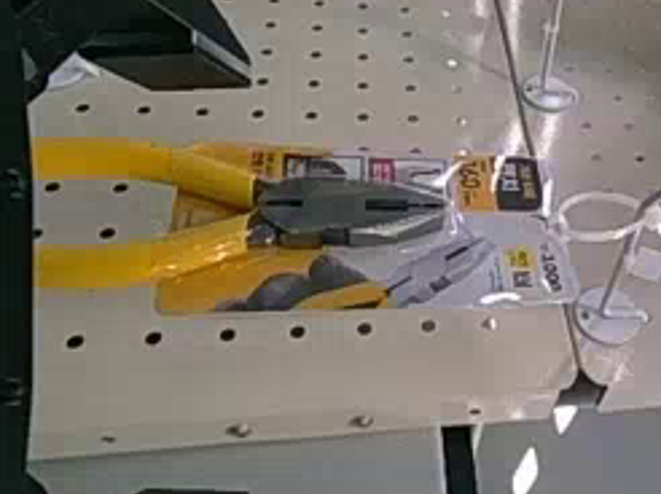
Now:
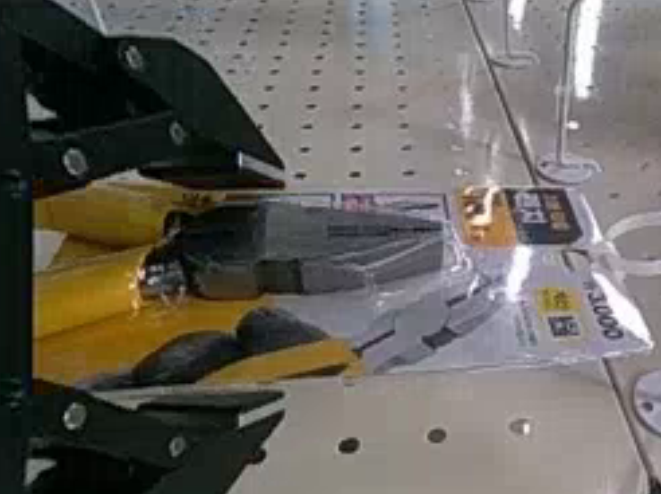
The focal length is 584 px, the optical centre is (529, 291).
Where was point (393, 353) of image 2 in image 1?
[411, 293]
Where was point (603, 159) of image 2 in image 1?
[582, 86]
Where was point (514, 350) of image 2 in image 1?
[488, 295]
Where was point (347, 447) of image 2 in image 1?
[363, 329]
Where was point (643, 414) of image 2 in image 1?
[581, 322]
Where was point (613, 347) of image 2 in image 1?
[554, 297]
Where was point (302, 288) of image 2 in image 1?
[348, 243]
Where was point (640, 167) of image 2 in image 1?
[614, 98]
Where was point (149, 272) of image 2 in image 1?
[248, 224]
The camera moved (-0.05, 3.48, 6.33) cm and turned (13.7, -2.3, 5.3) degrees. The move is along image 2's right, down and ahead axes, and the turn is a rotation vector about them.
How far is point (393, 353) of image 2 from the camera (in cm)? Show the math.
Same point in image 1: (411, 293)
Lens distortion: small
With the camera's turn undone = (411, 293) rotated by (-13.7, 2.3, -5.3) degrees = (439, 445)
Disparity in y = 445 - 353 = 92 px
Pixels from centre = 445 - 291 = 154 px
Depth = (focal length * move down - pixels from centre * move ahead) / disparity = (584 * 3.48 - 154 * 6.33) / 92 = (2032.32 - 974.82) / 92 = 1057.5 / 92 = 11.5 cm
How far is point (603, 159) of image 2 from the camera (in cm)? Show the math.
Same point in image 1: (582, 86)
Lens distortion: small
With the camera's turn undone = (582, 86) rotated by (-13.7, 2.3, -5.3) degrees = (590, 228)
Disparity in y = 228 - 159 = 69 px
Pixels from centre = 228 - 291 = -63 px
Depth = (focal length * move down - pixels from centre * move ahead) / disparity = (584 * 3.48 - (-63) * 6.33) / 69 = (2032.32 - (-398.79)) / 69 = 2431.11 / 69 = 35.2 cm
